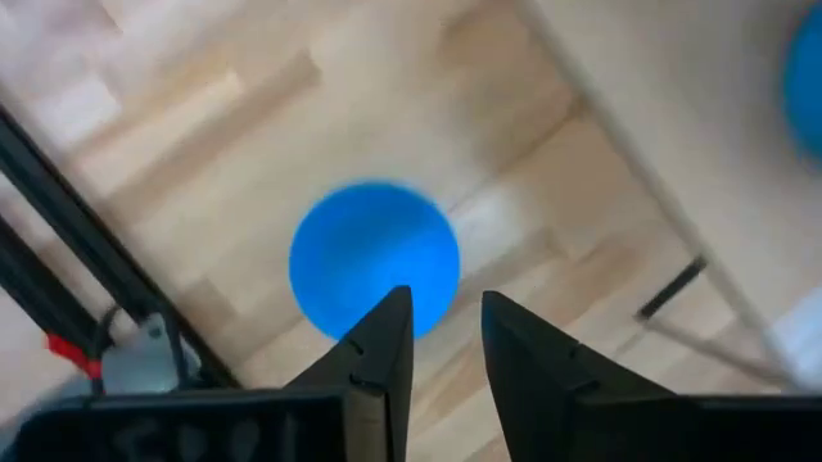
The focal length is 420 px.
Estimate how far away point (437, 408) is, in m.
0.358
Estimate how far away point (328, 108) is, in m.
0.323
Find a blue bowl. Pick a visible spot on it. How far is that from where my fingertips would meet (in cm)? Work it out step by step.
Where the fingertips would meet: pixel (453, 308), depth ≈ 11.0 cm
Blue bowl: pixel (375, 241), depth ≈ 32.9 cm
Ahead = object depth - fingertip depth = 32.9 - 11.0 = 21.9 cm
Right of the fingertips ≈ -4.1 cm
Down from the fingertips ≈ -1.4 cm
Straight-line distance = sqrt(ahead^2 + right^2 + down^2) = sqrt(21.9^2 + (-4.1)^2 + (-1.4)^2) = 22.3 cm
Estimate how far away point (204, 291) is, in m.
0.327
